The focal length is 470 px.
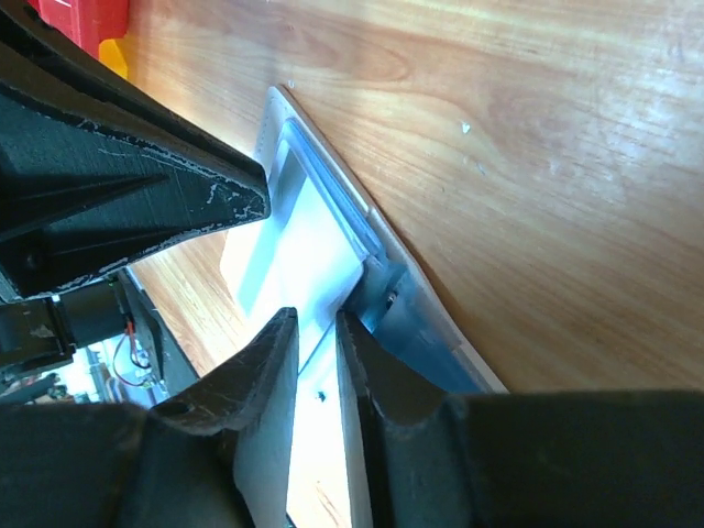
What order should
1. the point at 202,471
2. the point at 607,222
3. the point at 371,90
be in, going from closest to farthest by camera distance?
1. the point at 202,471
2. the point at 607,222
3. the point at 371,90

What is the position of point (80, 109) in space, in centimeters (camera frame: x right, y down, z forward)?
(-6.7, -3.8, 11.2)

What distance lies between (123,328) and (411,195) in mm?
450

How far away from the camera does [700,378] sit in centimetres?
8.0

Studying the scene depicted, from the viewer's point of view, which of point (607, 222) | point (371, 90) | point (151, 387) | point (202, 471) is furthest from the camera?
point (151, 387)

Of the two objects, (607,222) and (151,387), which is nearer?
(607,222)

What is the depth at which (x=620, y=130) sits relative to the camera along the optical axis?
0.078 m

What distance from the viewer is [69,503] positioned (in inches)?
1.13

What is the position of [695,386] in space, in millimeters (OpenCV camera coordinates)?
(56, 20, 81)

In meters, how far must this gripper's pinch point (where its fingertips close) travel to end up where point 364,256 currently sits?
0.032

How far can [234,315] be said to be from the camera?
0.839 feet

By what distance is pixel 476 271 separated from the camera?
110mm

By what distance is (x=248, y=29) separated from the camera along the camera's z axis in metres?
0.158

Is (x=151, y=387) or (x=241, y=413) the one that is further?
(x=151, y=387)

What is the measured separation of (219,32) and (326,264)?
101 mm

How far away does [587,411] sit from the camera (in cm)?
3.4

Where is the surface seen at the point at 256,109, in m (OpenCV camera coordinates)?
(-0.035, -0.056, 0.170)

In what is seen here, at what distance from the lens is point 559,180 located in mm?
89

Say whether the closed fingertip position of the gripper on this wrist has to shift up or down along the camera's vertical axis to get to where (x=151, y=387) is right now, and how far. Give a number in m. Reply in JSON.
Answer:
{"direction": "down", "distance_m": 0.120}

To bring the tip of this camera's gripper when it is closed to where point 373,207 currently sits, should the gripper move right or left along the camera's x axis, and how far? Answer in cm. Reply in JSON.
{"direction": "right", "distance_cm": 2.1}

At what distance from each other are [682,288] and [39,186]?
0.148 metres

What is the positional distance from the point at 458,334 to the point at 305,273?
0.061 meters

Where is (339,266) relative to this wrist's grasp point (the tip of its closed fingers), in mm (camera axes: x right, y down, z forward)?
(12, -16, -5)

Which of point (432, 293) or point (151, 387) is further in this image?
point (151, 387)

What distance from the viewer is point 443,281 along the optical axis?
0.393ft

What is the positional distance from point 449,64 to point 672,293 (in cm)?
6.0

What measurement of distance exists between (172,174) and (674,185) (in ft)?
0.392
